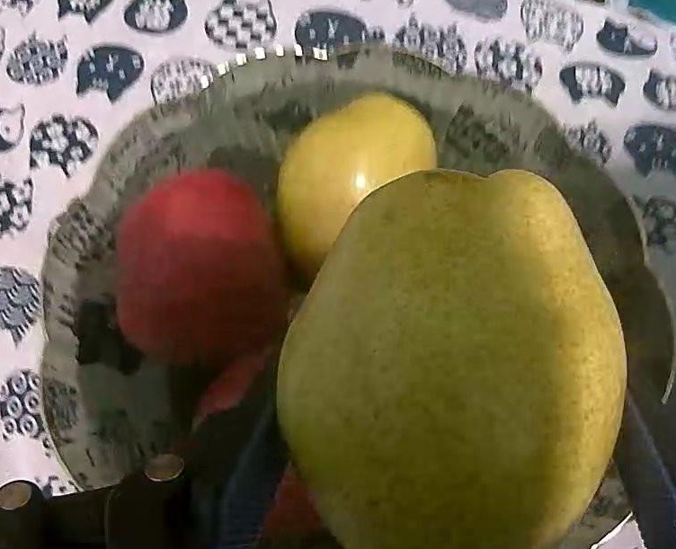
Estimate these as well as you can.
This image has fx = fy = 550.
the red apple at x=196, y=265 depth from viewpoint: 183 millimeters
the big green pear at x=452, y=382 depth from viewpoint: 73 millimeters
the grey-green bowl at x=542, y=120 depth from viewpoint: 226 millimeters
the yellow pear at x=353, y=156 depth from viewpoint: 210 millimeters
